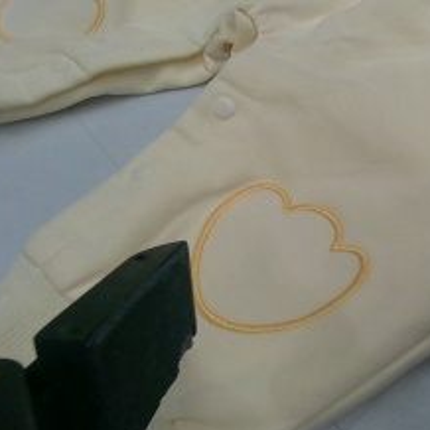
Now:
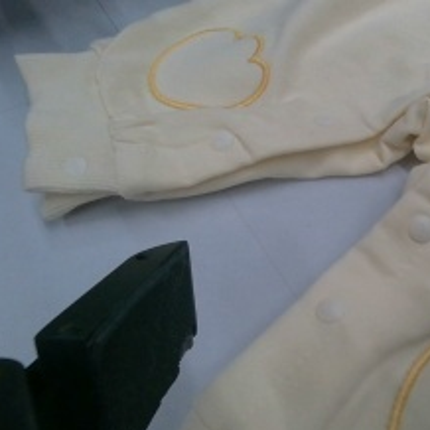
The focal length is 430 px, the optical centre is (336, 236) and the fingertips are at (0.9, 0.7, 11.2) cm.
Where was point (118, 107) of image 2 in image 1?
out of view
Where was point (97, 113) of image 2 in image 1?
out of view
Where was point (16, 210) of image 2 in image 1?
out of view
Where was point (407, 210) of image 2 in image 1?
[211, 94]
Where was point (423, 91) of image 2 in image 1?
[233, 6]
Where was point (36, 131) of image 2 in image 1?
out of view
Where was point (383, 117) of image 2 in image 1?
[206, 34]
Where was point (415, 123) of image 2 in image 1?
[226, 31]
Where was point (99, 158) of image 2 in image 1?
out of view
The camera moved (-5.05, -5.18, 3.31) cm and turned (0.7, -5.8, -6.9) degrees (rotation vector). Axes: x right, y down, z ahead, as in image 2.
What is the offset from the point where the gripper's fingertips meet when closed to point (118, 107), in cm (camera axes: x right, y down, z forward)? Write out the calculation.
Same point in image 1: out of view, so can't triangulate
Depth by eye ≈ 19.2 cm
Right of the camera = (x - centre x) × depth / focal length = (118 - 336) × 19.2 / 430 = -9.7 cm
Down from the camera = (y - centre y) × depth / focal length = (107 - 236) × 19.2 / 430 = -5.8 cm
Offset = (right, down, depth) - fingertips = (-9.7, -5.8, 19.2) - (0.9, 0.7, 11.2) = (-10.6, -6.5, 8.0) cm
Between the fingers? no
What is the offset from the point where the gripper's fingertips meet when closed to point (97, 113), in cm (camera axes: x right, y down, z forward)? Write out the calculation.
Same point in image 1: out of view, so can't triangulate
Depth by eye ≈ 18.7 cm
Right of the camera = (x - centre x) × depth / focal length = (97 - 336) × 18.7 / 430 = -10.4 cm
Down from the camera = (y - centre y) × depth / focal length = (113 - 236) × 18.7 / 430 = -5.3 cm
Offset = (right, down, depth) - fingertips = (-10.4, -5.3, 18.7) - (0.9, 0.7, 11.2) = (-11.3, -6.0, 7.5) cm
Between the fingers? no
